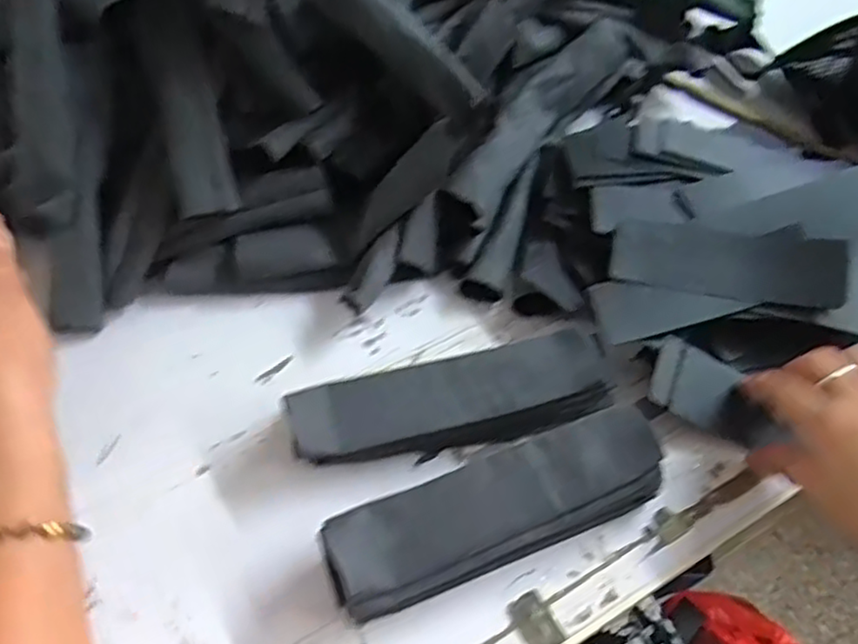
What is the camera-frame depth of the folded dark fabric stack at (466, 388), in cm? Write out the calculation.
Edges: (293, 440), (609, 367)
Physical size parallel to the image plane ≈ 20.0 cm
Apparent size = √((609 - 293)² + (440 - 367)²) = 324 px
Focal length ≈ 690 px
Distance from the camera = focal length × physical size / apparent size = 690 × 20.0 / 324 = 42.6 cm
